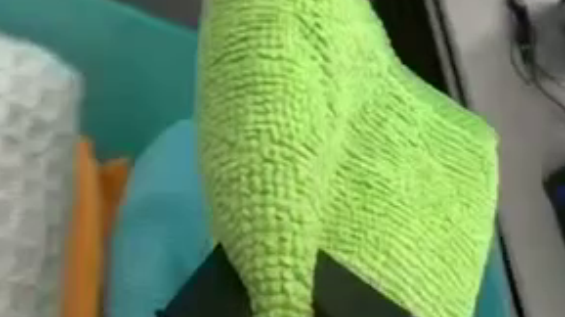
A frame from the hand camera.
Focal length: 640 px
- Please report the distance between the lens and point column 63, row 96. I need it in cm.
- I'd estimate 14.2 cm.
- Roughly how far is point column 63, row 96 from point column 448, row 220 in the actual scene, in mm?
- That's roughly 88 mm.
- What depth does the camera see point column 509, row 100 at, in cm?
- It's roughly 246.7 cm from the lens.
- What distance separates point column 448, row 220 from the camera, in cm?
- Approximately 13.5 cm.
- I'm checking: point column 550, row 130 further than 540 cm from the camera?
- No
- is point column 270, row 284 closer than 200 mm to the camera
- Yes
